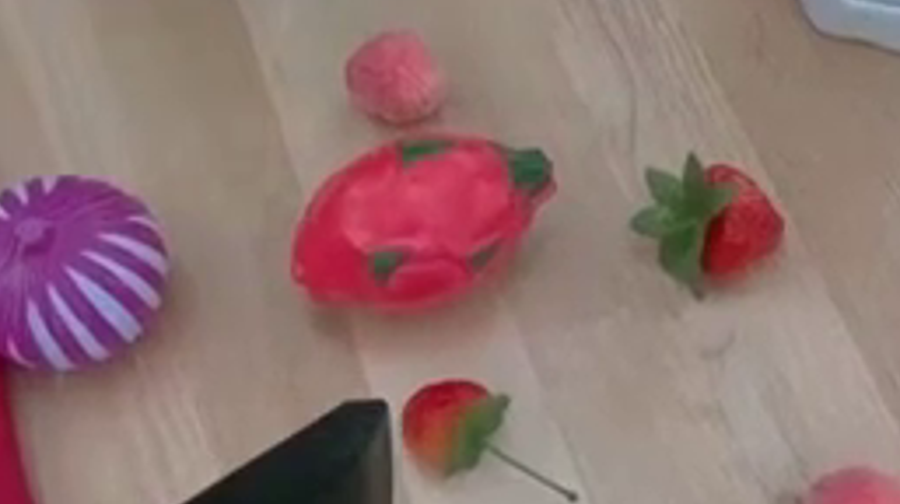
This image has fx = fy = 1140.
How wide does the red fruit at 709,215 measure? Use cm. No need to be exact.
4 cm

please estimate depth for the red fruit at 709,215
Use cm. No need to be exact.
33 cm

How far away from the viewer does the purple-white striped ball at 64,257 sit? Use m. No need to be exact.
0.30 m

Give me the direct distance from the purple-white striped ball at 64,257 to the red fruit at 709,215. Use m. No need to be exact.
0.18 m

